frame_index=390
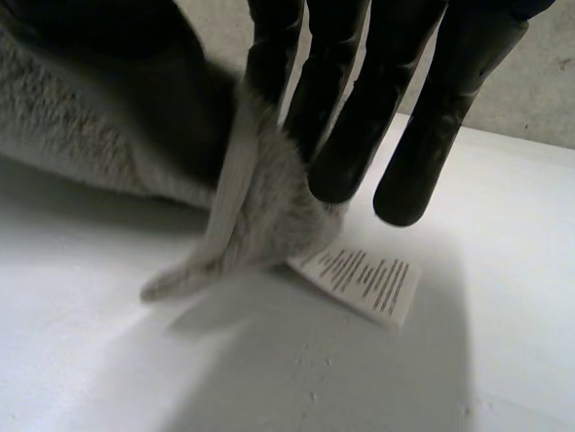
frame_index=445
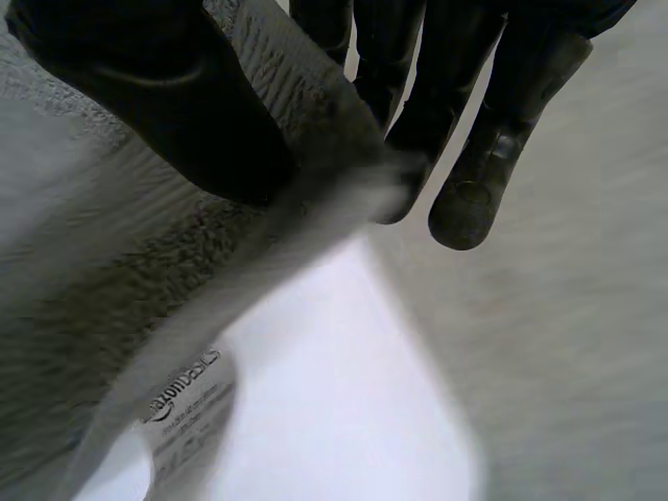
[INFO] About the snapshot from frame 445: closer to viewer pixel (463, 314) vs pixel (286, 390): pixel (286, 390)
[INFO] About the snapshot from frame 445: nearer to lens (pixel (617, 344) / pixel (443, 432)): pixel (617, 344)
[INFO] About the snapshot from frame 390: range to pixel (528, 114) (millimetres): 544
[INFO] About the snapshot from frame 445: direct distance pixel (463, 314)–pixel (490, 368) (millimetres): 88
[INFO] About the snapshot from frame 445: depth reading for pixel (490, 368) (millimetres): 599
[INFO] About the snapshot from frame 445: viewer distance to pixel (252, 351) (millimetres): 408
